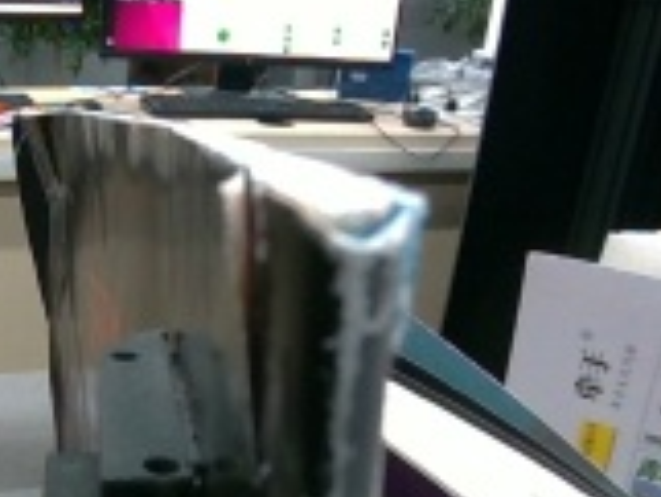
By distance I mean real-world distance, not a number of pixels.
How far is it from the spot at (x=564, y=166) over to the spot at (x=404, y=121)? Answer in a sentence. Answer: A string stretched from the spot at (x=564, y=166) to the spot at (x=404, y=121) would measure 38.6 cm.
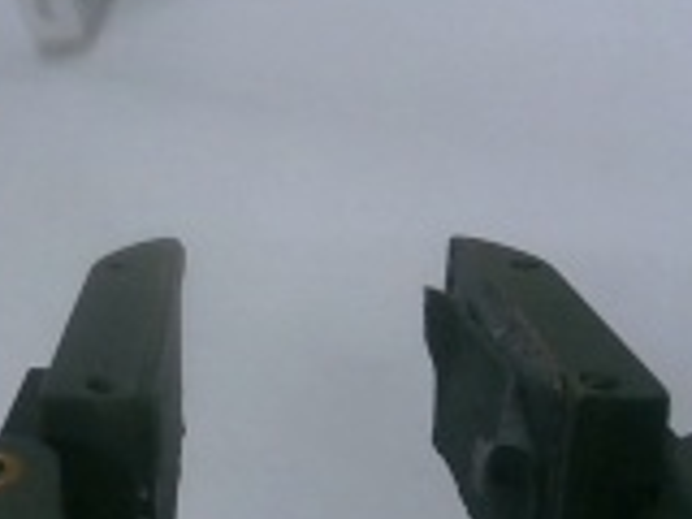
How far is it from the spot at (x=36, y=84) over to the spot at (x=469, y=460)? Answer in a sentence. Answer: A string stretched from the spot at (x=36, y=84) to the spot at (x=469, y=460) would measure 19.8 cm.
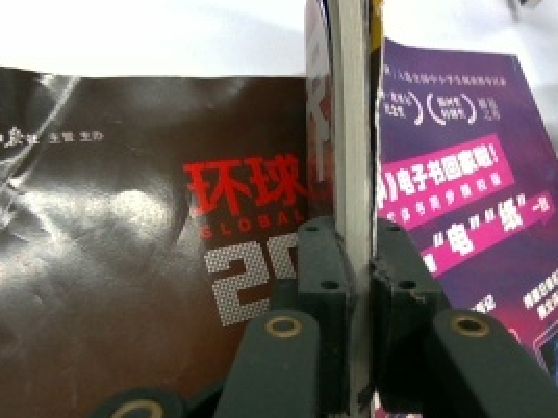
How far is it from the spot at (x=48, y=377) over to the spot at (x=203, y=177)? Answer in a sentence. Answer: A string stretched from the spot at (x=48, y=377) to the spot at (x=203, y=177) would measure 6.7 cm.
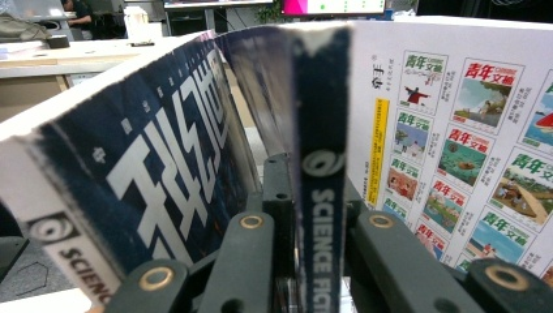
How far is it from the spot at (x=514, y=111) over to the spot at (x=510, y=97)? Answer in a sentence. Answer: A string stretched from the spot at (x=514, y=111) to the spot at (x=510, y=97) would measure 0.7 cm.
